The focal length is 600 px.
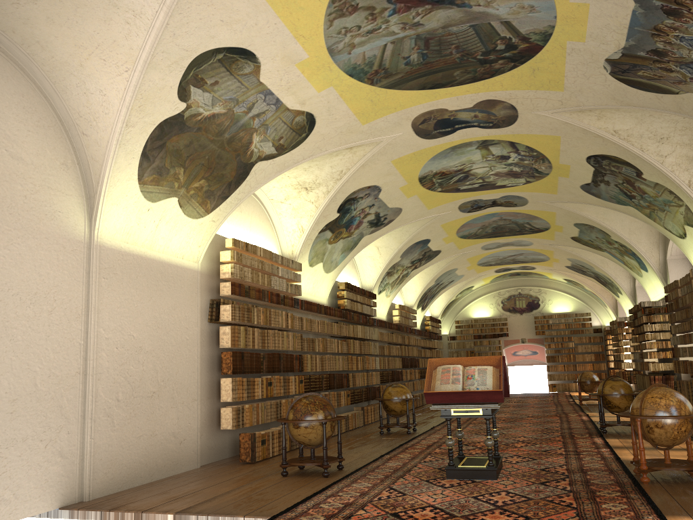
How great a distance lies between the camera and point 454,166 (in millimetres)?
17200

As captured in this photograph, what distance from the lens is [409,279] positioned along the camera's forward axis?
2805 centimetres

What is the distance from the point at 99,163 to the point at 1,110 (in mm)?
1602

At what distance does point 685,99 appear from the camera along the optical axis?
10488 millimetres

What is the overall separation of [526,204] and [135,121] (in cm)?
1533

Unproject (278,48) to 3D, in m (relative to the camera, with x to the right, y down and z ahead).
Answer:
(-1.12, -3.68, 9.87)

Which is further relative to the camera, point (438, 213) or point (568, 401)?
point (568, 401)

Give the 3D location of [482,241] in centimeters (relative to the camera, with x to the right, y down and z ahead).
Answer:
(622, -140, 2750)

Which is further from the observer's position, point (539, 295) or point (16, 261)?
point (539, 295)

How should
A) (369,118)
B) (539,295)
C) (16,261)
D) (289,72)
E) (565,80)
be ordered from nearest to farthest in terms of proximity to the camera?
(16,261), (289,72), (565,80), (369,118), (539,295)

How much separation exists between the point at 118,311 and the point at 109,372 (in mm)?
1038

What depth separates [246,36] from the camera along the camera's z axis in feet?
30.6

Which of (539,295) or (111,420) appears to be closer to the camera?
(111,420)

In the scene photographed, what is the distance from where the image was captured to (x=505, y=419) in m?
19.9

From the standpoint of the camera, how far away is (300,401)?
10946mm

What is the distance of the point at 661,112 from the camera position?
11358 mm

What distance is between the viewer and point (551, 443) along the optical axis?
1349 centimetres

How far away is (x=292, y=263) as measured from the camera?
52.9 ft

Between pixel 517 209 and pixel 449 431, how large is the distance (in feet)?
46.2

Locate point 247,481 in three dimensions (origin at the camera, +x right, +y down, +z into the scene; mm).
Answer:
(-1705, 3605, 10318)

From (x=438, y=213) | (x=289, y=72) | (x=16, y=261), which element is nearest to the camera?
(x=16, y=261)

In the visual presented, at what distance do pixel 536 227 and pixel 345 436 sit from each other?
1300 centimetres

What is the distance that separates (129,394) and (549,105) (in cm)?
1022
